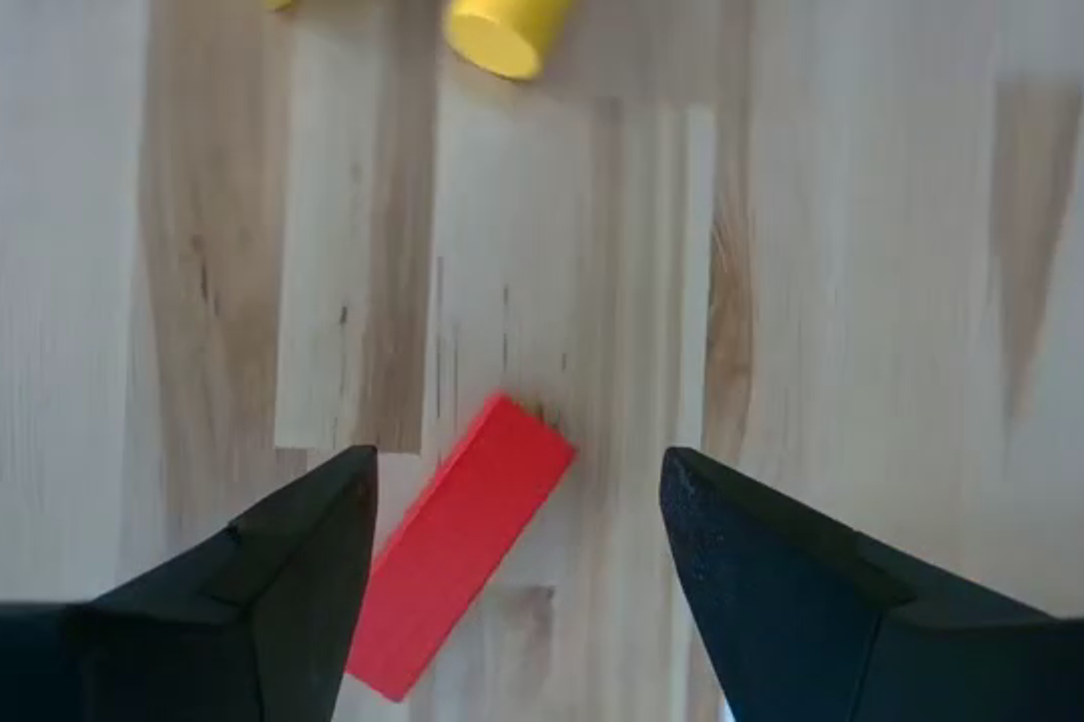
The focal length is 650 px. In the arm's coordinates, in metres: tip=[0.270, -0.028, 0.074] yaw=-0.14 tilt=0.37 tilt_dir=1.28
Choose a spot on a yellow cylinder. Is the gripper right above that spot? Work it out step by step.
Yellow cylinder: at (500, 31)
Spot straight below the gripper: (495, 440)
Gap right in the picture ≈ 0.001 m
Gap up in the picture ≈ 0.111 m
Picture right, in the arm's axes = (cos(yaw), sin(yaw)) = (cos(-0.14), sin(-0.14)) = (0.990, -0.140)
Picture up, in the arm's axes = (-sin(yaw), cos(yaw)) = (0.140, 0.990)
Move = gap right * picture right + gap up * picture up = 0.001 * (0.990, -0.140) + 0.111 * (0.140, 0.990) = (0.017, 0.110) m
Target = tip + move = (0.270, -0.028) + (0.017, 0.110) = (0.287, 0.082) m
Distance to move = sqrt(0.017^2 + 0.110^2) = 0.111 m
Lined up (within 0.02 m)? 0.111 >= 0.02, so no
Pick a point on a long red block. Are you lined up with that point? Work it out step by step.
Long red block: at (500, 472)
Spot straight below the gripper: (495, 440)
Gap right in the picture ≈ 0.001 m
Gap up in the picture ≈ -0.009 m
Picture right, in the arm's axes = (cos(yaw), sin(yaw)) = (cos(-0.14), sin(-0.14)) = (0.990, -0.140)
Picture up, in the arm's axes = (-sin(yaw), cos(yaw)) = (0.140, 0.990)
Move = gap right * picture right + gap up * picture up = 0.001 * (0.990, -0.140) + (-0.009) * (0.140, 0.990) = (0.000, -0.009) m
Target = tip + move = (0.270, -0.028) + (0.000, -0.009) = (0.270, -0.037) m
Distance to move = sqrt(0.000^2 + (-0.009)^2) = 0.009 m
Lined up (within 0.02 m)? 0.009 < 0.02, so yes
